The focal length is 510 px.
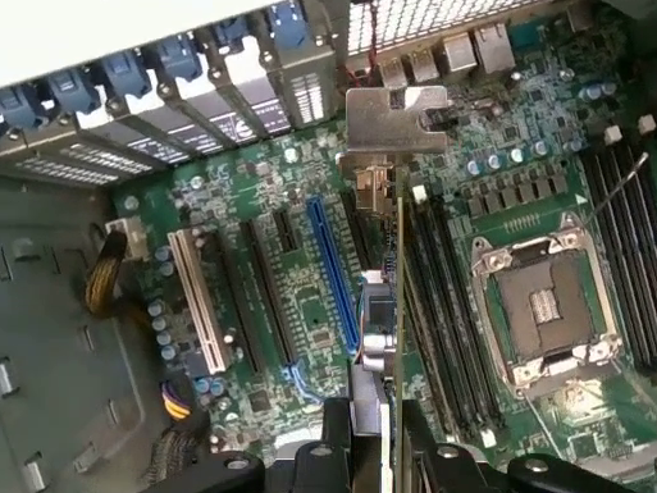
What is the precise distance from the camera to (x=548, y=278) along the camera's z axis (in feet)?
0.976

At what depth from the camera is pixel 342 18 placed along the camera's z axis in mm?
208

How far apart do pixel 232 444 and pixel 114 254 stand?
140 mm

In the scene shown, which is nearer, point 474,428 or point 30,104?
point 30,104

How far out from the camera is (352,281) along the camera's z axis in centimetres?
30.2

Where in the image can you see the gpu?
[395,124]

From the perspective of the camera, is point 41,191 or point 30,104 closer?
point 30,104

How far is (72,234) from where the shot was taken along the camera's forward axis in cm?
26.3

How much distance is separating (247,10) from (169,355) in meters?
0.210

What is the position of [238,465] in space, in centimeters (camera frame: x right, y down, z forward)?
(-1.8, 4.4, 10.0)

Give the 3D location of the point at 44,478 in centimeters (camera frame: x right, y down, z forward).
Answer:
(-10.8, 8.8, 18.9)

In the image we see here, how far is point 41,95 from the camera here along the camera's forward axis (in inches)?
7.37

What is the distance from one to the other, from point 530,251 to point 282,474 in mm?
238

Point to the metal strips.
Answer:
(233, 113)

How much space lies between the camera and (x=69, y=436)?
0.694ft

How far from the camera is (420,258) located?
0.296 metres

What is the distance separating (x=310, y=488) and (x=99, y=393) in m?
0.190

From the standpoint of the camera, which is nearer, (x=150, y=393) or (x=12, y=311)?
(x=12, y=311)

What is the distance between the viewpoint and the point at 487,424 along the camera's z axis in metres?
0.295
